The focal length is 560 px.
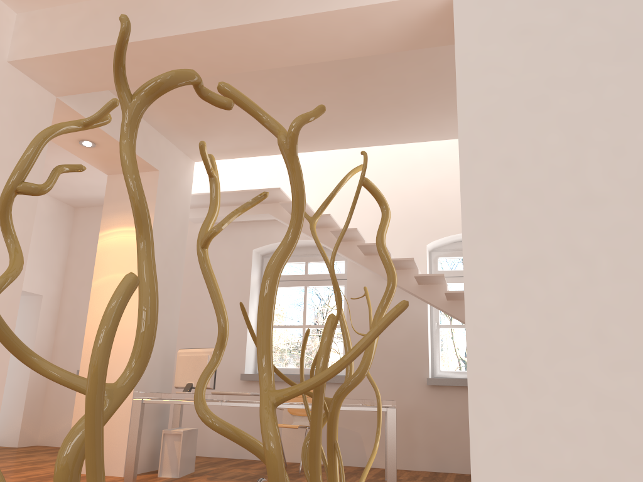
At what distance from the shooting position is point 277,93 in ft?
16.5

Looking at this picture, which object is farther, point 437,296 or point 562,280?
point 437,296

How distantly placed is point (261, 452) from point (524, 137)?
0.40 m

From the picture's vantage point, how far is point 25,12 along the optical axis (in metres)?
4.06

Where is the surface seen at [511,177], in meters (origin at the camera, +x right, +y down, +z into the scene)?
(0.10, -0.03, 0.29)

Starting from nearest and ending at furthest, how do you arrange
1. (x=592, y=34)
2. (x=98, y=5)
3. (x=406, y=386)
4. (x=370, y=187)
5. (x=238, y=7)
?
(x=592, y=34) → (x=370, y=187) → (x=238, y=7) → (x=98, y=5) → (x=406, y=386)

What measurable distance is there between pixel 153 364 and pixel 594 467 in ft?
18.9

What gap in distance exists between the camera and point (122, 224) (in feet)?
19.0

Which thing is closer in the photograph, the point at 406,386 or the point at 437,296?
the point at 437,296

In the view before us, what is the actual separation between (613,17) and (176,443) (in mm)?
5502

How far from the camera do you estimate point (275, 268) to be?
570 millimetres

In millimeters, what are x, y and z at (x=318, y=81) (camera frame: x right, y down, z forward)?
(-30, -1382, 4833)

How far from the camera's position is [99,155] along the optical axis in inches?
218

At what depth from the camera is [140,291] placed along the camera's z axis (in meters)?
0.46

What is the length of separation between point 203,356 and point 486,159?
5142 mm

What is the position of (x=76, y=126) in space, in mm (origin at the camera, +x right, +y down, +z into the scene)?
(-242, -113, 549)

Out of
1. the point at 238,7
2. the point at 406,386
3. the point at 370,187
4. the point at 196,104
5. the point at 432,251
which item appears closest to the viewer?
the point at 370,187

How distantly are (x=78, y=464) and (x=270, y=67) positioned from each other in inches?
150

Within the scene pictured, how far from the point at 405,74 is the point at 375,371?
11.5 feet

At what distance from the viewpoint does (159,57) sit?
386cm

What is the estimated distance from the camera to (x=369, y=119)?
5.46 m

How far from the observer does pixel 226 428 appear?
0.55 metres

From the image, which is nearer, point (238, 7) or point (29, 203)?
point (238, 7)
